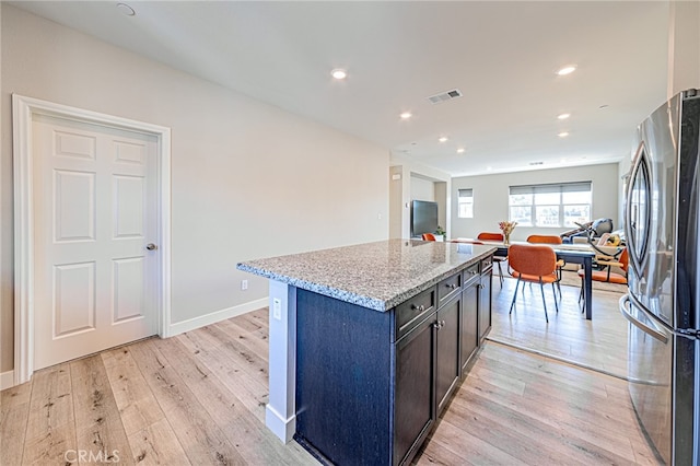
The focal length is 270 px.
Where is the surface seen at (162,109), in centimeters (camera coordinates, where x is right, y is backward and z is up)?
(-179, -261, 117)

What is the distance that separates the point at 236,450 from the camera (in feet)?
4.68

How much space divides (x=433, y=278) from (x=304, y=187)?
304cm

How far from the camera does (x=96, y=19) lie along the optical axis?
2.03 m

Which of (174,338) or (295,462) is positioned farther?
(174,338)

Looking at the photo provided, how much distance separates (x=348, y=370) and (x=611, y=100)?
4.41m

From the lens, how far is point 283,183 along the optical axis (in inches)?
146

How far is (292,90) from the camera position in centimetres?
312

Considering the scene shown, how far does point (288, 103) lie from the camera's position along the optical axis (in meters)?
3.48

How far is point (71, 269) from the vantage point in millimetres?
2244

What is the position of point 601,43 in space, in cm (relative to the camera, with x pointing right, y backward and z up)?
(205, -223, 155)

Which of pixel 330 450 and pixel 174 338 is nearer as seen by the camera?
pixel 330 450

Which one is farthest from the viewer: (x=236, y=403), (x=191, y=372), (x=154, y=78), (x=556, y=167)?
(x=556, y=167)

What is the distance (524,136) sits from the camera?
15.9ft

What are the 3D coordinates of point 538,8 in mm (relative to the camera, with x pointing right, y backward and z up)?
(1288, -1869, 1534)

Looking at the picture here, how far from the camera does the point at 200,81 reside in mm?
2861

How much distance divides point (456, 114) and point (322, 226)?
100.0 inches

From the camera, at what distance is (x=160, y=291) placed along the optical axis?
2.66m

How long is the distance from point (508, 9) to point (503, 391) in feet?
8.65

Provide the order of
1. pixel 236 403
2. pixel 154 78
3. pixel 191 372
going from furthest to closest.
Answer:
pixel 154 78 > pixel 191 372 > pixel 236 403

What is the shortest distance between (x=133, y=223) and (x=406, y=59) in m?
2.94

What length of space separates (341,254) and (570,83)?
3107 millimetres
